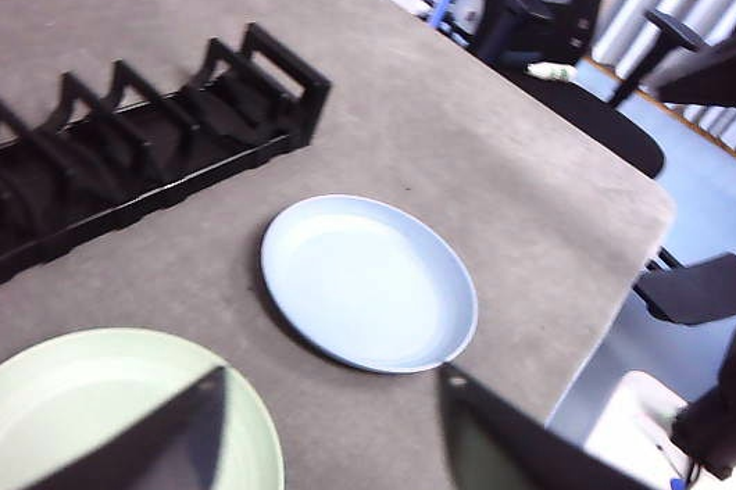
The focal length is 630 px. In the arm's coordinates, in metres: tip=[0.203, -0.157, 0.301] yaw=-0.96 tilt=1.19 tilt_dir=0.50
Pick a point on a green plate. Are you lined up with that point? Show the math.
Green plate: at (59, 412)
Going straight down, the gripper lands: below the image
Offset right in the image ≈ -0.104 m
Offset up in the image ≈ 0.150 m
Image right, in the arm's axes = (cos(yaw), sin(yaw)) = (cos(-0.96), sin(-0.96)) = (0.574, -0.819)
Image up, in the arm's axes = (-sin(yaw), cos(yaw)) = (0.819, 0.574)
Move = offset right × image right + offset up × image up = -0.104 × (0.574, -0.819) + 0.150 × (0.819, 0.574) = (0.063, 0.171) m
Target = tip + move = (0.203, -0.157) + (0.063, 0.171) = (0.266, 0.014) m
Distance to move = √(0.063² + 0.171²) = 0.182 m
Lined up (within 0.02 m)? 0.182 ≥ 0.02, so no
